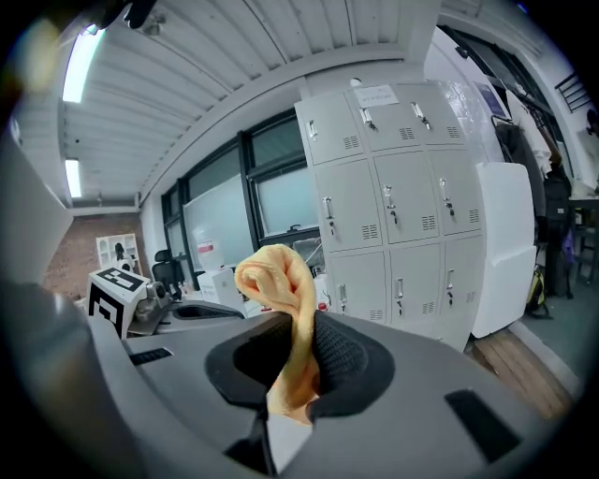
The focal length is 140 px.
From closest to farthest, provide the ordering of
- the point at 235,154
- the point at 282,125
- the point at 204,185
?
the point at 282,125 < the point at 235,154 < the point at 204,185

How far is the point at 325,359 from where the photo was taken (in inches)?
3.16

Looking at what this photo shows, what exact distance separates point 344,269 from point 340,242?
0.475 feet

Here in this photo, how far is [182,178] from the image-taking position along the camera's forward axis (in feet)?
7.623

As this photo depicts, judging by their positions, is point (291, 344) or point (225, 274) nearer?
point (291, 344)

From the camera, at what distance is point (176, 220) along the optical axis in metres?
2.473

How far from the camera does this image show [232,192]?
6.378ft

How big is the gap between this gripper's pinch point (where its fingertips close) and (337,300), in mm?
730

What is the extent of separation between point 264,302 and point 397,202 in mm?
722

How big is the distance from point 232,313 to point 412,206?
2.560 feet

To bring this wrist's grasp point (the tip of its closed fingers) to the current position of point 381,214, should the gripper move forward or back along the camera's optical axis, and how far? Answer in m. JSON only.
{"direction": "forward", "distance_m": 0.512}

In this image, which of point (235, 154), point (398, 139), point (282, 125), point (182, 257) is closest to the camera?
point (398, 139)

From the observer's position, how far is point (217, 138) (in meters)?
1.688

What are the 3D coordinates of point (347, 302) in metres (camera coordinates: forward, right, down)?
(0.728, 0.256, 0.348)

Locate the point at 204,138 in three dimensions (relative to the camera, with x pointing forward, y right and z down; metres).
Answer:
(1.608, -1.459, -1.522)

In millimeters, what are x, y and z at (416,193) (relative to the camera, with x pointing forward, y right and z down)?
(550, 546, -224)

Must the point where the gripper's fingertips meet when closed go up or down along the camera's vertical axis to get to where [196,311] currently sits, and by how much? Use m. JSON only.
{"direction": "down", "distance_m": 0.055}

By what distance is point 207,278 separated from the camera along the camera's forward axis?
1339 millimetres

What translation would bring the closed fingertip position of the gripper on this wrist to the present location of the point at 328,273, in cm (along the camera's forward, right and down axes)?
(63.5, 14.9, 12.8)

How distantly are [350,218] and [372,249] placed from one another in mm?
188

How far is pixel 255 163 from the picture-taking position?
1826 mm

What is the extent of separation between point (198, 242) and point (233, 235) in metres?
0.695

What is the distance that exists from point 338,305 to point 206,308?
0.723 metres

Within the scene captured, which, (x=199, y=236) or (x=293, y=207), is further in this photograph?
(x=293, y=207)

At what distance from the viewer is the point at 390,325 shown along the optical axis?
664 millimetres

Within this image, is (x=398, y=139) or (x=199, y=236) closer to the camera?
(x=398, y=139)

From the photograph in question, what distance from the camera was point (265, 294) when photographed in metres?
0.097
